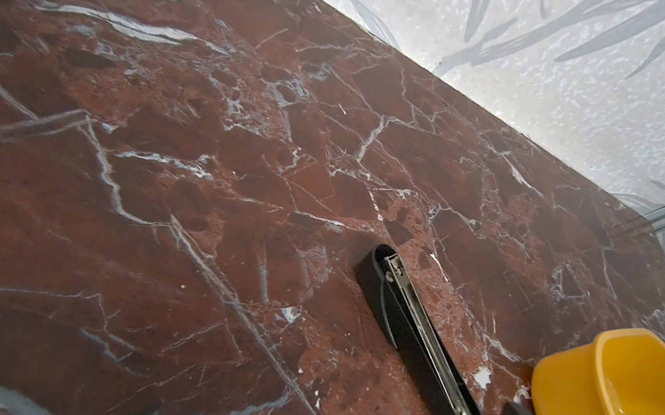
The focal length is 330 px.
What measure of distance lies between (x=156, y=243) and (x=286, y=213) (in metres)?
0.09

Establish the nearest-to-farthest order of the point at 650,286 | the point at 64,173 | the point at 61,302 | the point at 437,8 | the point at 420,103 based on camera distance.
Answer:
1. the point at 61,302
2. the point at 64,173
3. the point at 420,103
4. the point at 437,8
5. the point at 650,286

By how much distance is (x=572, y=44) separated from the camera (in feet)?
1.56

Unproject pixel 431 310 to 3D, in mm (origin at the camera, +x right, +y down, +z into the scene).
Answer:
(82, 81, 271)

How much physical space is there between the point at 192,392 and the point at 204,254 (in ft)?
0.24

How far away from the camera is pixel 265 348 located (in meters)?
0.19

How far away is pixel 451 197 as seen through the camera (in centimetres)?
36.1

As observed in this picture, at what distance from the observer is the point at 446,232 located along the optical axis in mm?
329

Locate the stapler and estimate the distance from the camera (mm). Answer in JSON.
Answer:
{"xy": [414, 317], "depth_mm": 223}

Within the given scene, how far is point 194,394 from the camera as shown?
16.5 cm

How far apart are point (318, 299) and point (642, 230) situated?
715 mm

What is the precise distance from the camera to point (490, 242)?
1.183ft

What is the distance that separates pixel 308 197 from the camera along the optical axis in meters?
0.26

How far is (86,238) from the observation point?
17.6cm

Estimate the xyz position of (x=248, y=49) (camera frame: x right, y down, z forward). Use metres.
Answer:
(-0.075, -0.131, 0.309)

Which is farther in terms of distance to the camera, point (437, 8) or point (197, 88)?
point (437, 8)

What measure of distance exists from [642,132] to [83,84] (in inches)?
30.28

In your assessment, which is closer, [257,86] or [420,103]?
[257,86]
